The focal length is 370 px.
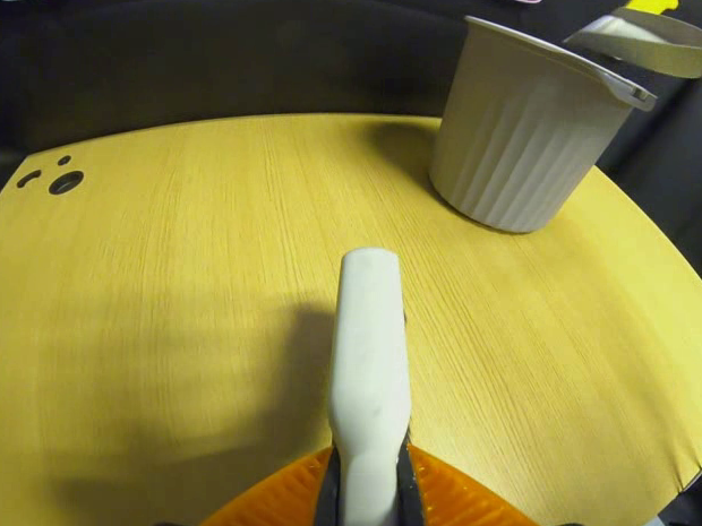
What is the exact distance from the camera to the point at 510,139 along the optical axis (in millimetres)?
299

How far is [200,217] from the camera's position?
33.4 centimetres

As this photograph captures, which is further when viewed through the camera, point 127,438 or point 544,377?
point 544,377

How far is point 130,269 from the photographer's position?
10.97 inches

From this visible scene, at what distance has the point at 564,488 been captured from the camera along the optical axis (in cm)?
18.8

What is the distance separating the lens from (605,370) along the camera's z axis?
0.883 ft

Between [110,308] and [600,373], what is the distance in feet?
1.442

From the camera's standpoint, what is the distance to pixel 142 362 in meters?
0.223

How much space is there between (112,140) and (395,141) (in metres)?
0.418

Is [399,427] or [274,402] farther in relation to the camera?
[274,402]

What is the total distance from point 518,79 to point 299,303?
0.930 feet

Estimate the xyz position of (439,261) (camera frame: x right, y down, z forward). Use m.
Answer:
(0.085, -0.002, 0.339)

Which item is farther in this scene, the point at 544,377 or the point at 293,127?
the point at 293,127

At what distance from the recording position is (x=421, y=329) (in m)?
0.281

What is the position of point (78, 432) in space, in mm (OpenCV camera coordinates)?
(-194, 129, 173)

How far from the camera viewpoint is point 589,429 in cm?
22.5

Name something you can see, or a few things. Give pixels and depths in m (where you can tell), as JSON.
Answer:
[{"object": "white broom", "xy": [371, 351], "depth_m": 0.140}, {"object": "dustpan", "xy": [642, 45]}, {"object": "wooden desktop", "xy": [148, 307], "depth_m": 0.256}, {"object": "white ribbed garbage bin", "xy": [518, 143], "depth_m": 0.296}]

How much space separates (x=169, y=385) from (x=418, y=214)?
0.995 feet
